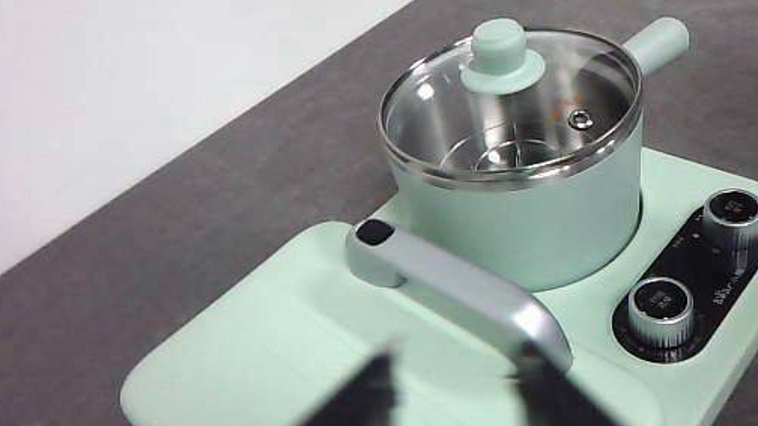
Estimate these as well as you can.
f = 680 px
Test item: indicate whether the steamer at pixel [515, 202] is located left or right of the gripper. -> right
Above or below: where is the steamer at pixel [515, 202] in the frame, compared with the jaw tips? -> above
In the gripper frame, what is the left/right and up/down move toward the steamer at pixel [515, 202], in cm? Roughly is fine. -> right 3 centimeters, down 6 centimeters
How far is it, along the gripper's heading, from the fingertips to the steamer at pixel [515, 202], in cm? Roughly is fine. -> 23 centimeters
